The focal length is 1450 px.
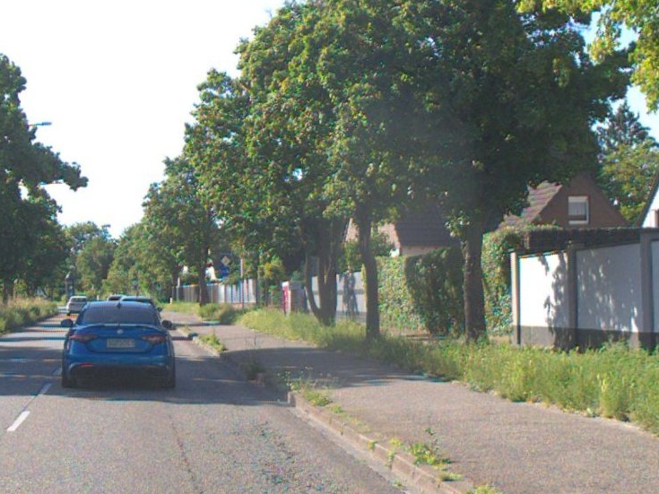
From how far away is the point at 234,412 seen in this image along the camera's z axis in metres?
20.2

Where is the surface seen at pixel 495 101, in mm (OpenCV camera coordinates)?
(2842, -2401, 25706)

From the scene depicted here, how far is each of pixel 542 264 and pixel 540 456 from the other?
760 inches

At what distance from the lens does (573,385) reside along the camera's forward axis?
16908 millimetres

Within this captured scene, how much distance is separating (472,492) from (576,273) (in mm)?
18816

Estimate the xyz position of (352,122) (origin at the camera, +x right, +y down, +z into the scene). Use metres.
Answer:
(0.40, -2.11, 26.07)

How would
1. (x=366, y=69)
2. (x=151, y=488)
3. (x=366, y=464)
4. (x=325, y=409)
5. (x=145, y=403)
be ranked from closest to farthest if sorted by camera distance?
(x=151, y=488) → (x=366, y=464) → (x=325, y=409) → (x=145, y=403) → (x=366, y=69)

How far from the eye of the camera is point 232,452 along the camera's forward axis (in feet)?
49.3

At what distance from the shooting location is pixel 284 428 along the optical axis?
58.3ft

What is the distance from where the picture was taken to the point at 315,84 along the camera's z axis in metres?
26.9

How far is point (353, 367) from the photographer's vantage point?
93.3 feet

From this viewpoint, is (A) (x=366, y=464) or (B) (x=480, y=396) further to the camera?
(B) (x=480, y=396)

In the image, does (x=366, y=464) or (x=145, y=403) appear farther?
(x=145, y=403)

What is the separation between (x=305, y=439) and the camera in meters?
16.5

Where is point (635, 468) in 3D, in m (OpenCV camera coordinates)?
(2.39, 1.66, 11.71)

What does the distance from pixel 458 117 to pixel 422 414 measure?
33.4 feet

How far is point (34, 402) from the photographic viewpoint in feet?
70.8

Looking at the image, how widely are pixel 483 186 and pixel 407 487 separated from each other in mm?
14136

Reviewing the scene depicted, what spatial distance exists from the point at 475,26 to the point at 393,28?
1458 millimetres

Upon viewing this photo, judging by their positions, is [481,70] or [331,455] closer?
[331,455]

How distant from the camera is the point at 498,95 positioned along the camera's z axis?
25.9m

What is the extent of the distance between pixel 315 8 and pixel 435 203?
4.90 meters

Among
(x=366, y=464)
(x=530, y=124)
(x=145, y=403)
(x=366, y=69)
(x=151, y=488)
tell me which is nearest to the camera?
(x=151, y=488)
